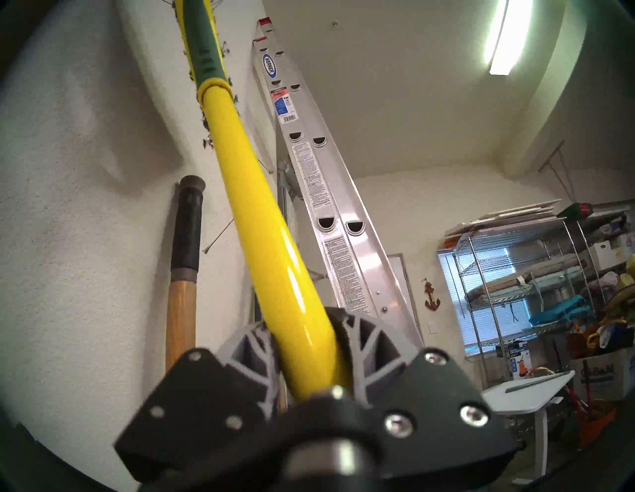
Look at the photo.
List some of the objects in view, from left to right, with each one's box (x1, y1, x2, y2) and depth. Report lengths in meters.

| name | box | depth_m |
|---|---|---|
| wooden tool handle | [165, 280, 196, 372] | 0.267 |
| aluminum ladder | [253, 17, 423, 348] | 0.499 |
| brown anchor decoration | [422, 278, 441, 311] | 2.463 |
| metal wire shelf | [454, 217, 564, 255] | 2.220 |
| metal wire shelf | [459, 250, 549, 276] | 2.433 |
| metal wire shelf | [481, 321, 570, 347] | 1.815 |
| cardboard box | [496, 341, 533, 380] | 1.730 |

